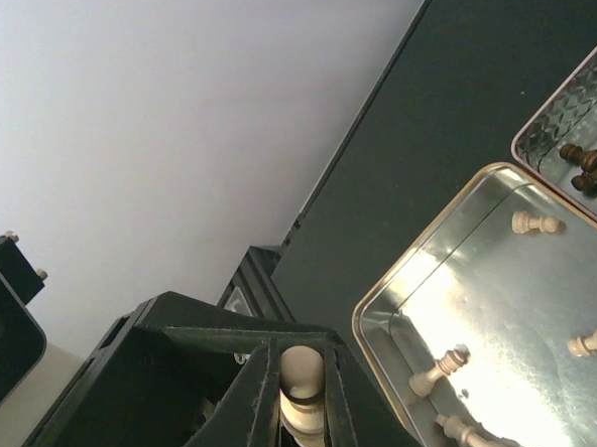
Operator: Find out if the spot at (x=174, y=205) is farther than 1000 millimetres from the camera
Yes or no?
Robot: No.
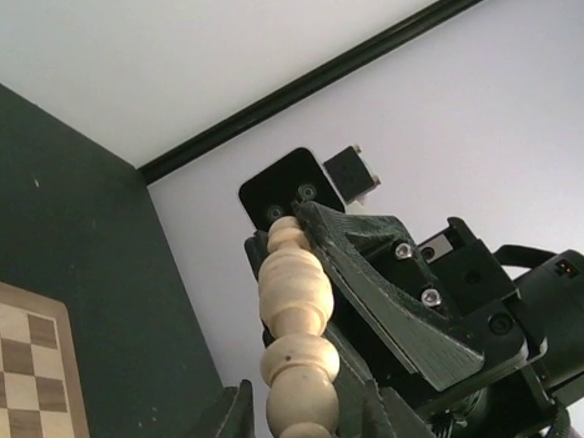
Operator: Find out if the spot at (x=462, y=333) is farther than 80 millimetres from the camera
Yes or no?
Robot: Yes.
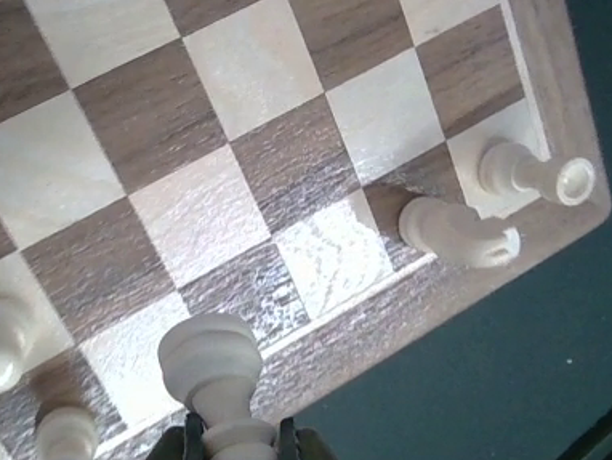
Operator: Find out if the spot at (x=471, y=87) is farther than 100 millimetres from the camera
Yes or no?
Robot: Yes.
